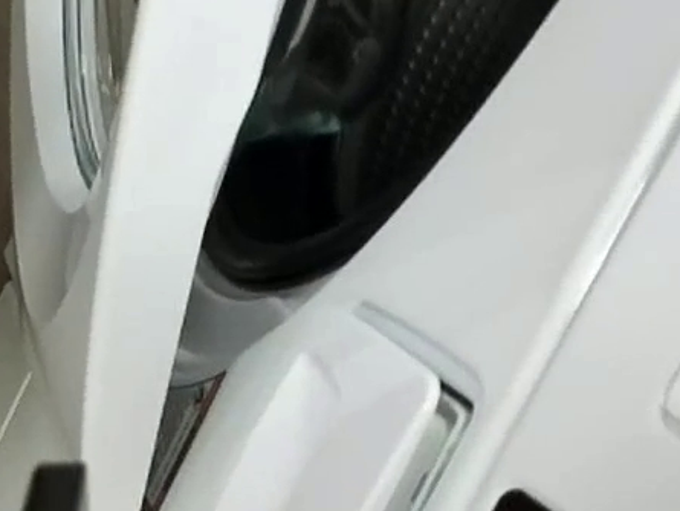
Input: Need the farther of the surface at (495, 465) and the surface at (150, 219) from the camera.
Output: the surface at (150, 219)
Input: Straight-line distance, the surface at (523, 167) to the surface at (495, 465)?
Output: 9.0 cm
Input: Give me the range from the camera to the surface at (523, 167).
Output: 32.7 cm
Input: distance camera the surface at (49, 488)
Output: 13.8 cm
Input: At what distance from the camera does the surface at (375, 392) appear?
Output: 31.9 cm
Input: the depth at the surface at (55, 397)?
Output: 46.3 cm
